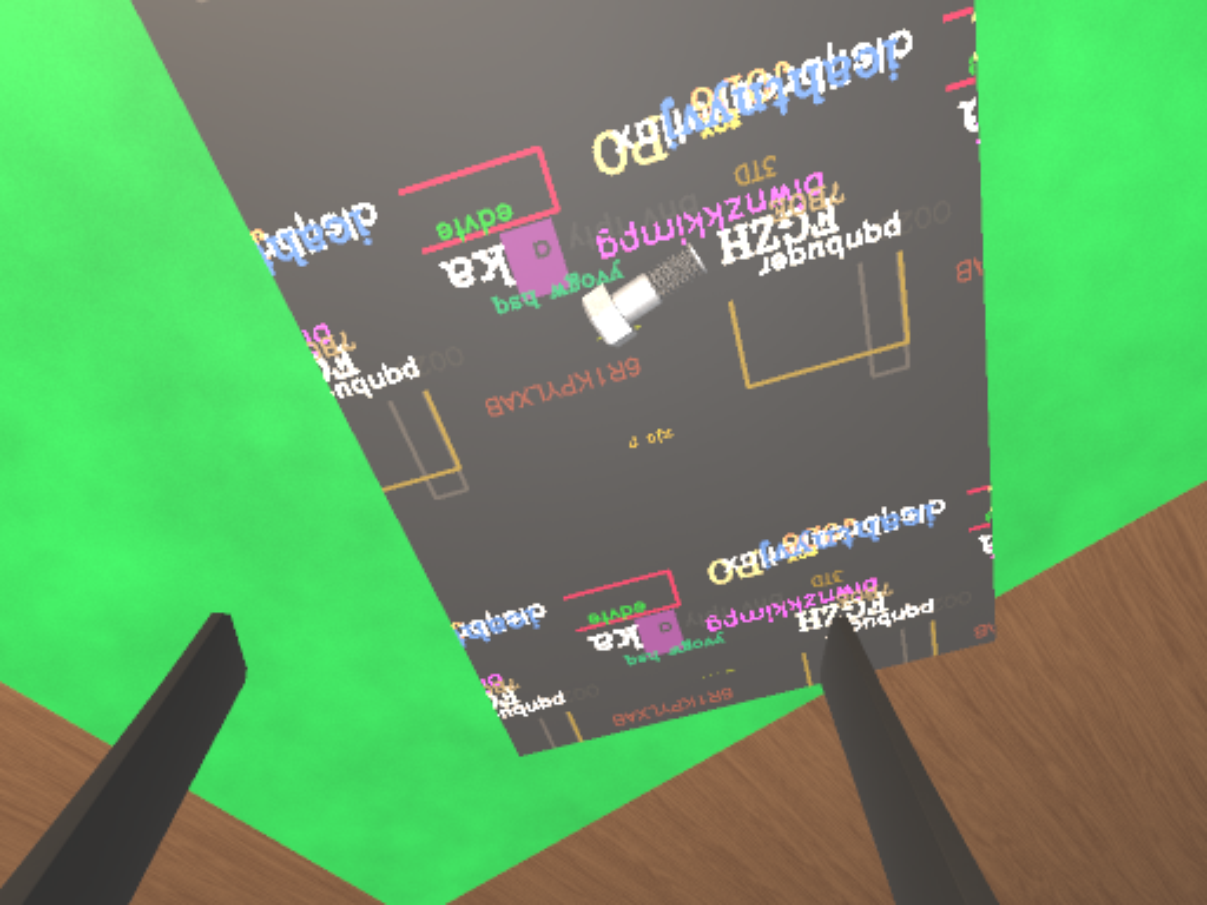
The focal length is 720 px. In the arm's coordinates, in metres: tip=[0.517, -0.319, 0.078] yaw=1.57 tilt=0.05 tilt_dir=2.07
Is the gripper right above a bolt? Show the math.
Bolt: at (637, 298)
Spot straight below the gripper: (542, 474)
Error right in the image ≈ 0.022 m
Error up in the image ≈ 0.050 m
Image right, in the arm's axes = (cos(yaw), sin(yaw)) = (cos(1.57), sin(1.57)) = (0.001, 1.000)
Image up, in the arm's axes = (-sin(yaw), cos(yaw)) = (-1.000, 0.001)
Move = error right × image right + error up × image up = 0.022 × (0.001, 1.000) + 0.050 × (-1.000, 0.001) = (-0.050, 0.022) m
New position = tip + move = (0.517, -0.319) + (-0.050, 0.022) = (0.467, -0.297) m
Distance to move = √((-0.050)² + 0.022²) = 0.055 m
Lined up (within 0.02 m)? 0.055 ≥ 0.02, so no
